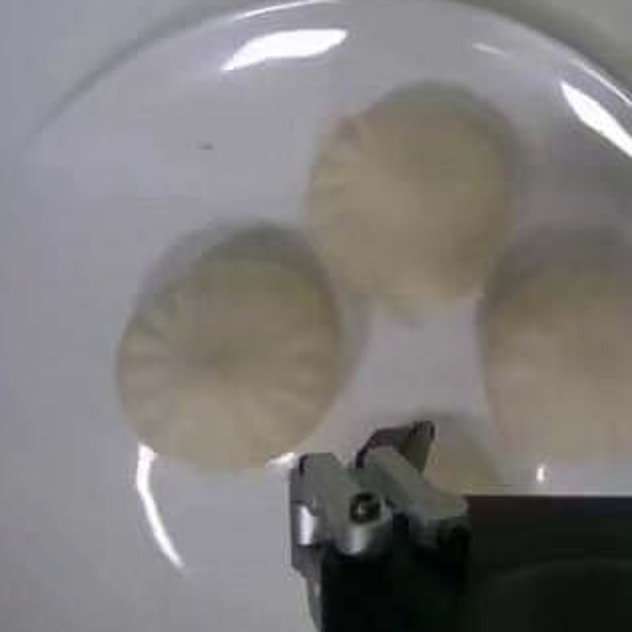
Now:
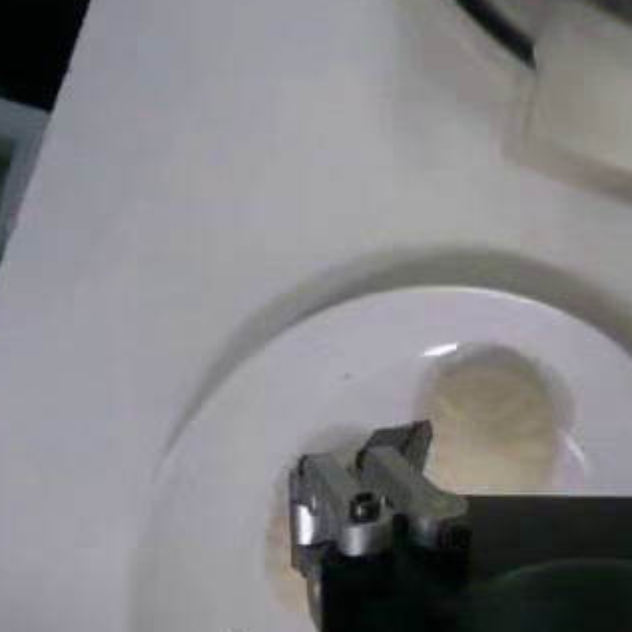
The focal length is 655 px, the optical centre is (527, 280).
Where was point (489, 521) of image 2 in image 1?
on the gripper
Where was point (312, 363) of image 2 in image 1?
[104, 140]
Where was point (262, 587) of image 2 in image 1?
[90, 460]
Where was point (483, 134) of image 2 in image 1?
out of view
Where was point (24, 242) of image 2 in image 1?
out of view
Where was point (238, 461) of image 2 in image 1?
[21, 290]
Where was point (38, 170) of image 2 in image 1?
out of view
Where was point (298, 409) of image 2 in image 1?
[98, 210]
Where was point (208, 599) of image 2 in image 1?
[12, 484]
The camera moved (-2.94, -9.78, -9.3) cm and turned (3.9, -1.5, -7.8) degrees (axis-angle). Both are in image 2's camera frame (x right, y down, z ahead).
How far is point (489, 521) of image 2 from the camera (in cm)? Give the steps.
Match in image 1: it moves with the camera, so can't triangulate
Depth ≈ 15.3 cm
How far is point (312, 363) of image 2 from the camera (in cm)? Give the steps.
Match in image 1: (104, 140)
Lens distortion: small
With the camera's turn undone = (104, 140) rotated by (-3.9, 1.5, 7.8) degrees = (153, 135)
Parallax in y = 135 − 363 = -228 px
Pixels from centre = 135 − 280 = -145 px
Depth = (focal length × move down − pixels from centre × move ahead) ÷ parallax = (655 × (-9.78) − (-145) × (-9.3)) ÷ (-228) = (-6405.9 − 1348.5) ÷ (-228) = -7754.4 ÷ (-228) = 34.0 cm
